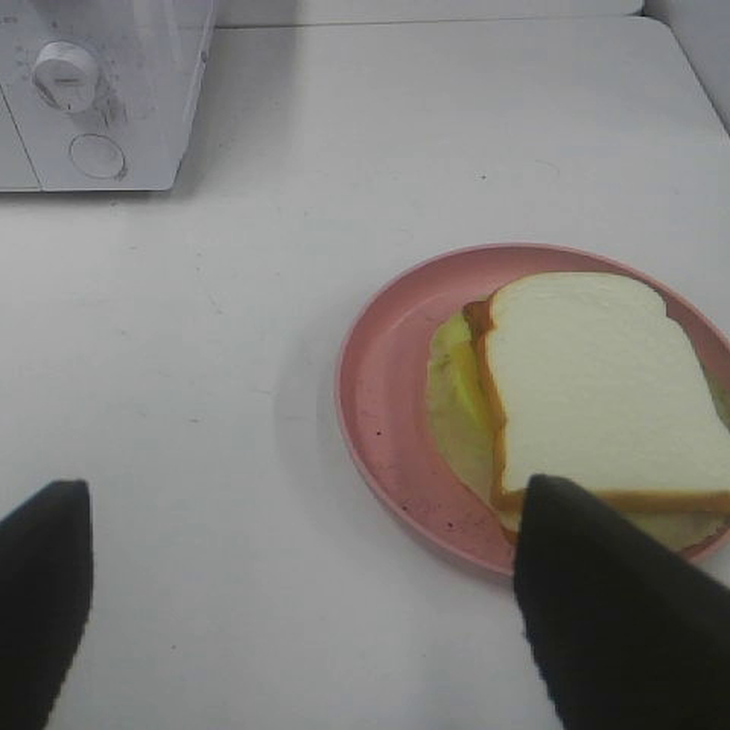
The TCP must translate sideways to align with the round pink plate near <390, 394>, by 53 millimetres right.
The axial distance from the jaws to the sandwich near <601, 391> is 220 millimetres.
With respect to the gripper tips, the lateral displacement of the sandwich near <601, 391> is 144 millimetres right.
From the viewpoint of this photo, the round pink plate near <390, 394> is 420 millimetres away.
